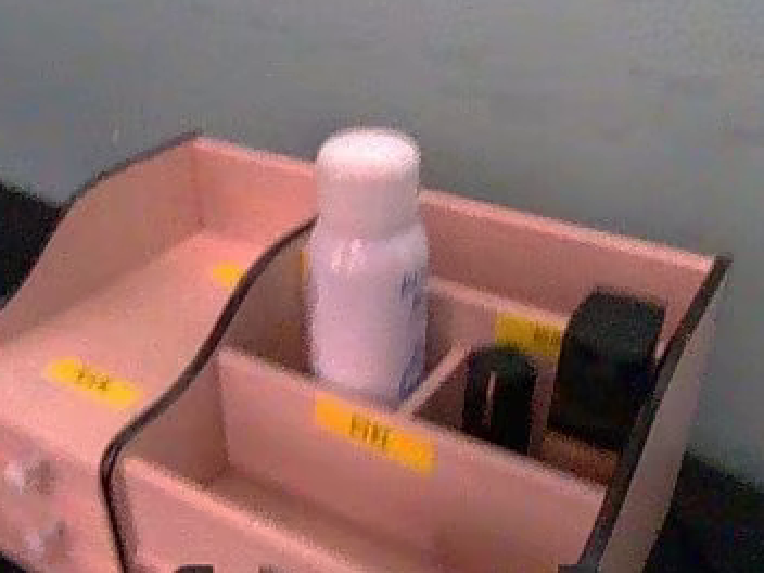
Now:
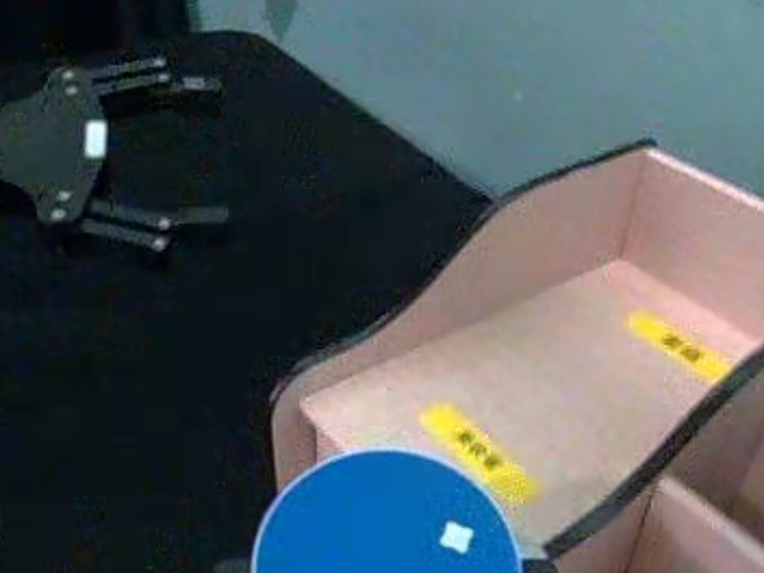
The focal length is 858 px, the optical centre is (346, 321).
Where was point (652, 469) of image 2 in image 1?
[210, 348]
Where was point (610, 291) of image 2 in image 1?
[194, 255]
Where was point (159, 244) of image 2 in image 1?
out of view
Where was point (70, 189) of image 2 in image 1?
out of view
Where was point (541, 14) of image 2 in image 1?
[115, 64]
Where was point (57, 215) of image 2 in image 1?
out of view
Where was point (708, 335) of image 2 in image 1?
hidden
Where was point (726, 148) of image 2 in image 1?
[272, 139]
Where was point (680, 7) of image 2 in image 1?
[210, 38]
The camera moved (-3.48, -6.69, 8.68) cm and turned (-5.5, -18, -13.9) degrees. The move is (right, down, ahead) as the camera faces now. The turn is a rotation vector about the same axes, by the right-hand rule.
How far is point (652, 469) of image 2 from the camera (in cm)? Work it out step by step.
Same point in image 1: (210, 348)
Lens distortion: small
With the camera's turn undone = (210, 348) rotated by (5.5, 18, 13.9) degrees = (487, 265)
Shift in y = 265 - 469 = -204 px
Pixels from centre = 265 - 321 = -56 px
Depth = (focal length · move down - pixels from centre · move ahead) / shift = (858 · (-6.69) - (-56) · 8.68) / (-204) = (-5740.02 - (-486.08)) / (-204) = -5253.94 / (-204) = 25.8 cm
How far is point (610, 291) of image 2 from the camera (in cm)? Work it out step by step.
Same point in image 1: (194, 255)
Lens distortion: small
With the camera's turn undone = (194, 255) rotated by (5.5, 18, 13.9) degrees = (494, 170)
Shift in y = 170 - 291 = -121 px
Pixels from centre = 170 - 321 = -151 px
Depth = (focal length · move down - pixels from centre · move ahead) / shift = (858 · (-6.69) - (-151) · 8.68) / (-121) = (-5740.02 - (-1310.68)) / (-121) = -4429.34 / (-121) = 36.6 cm
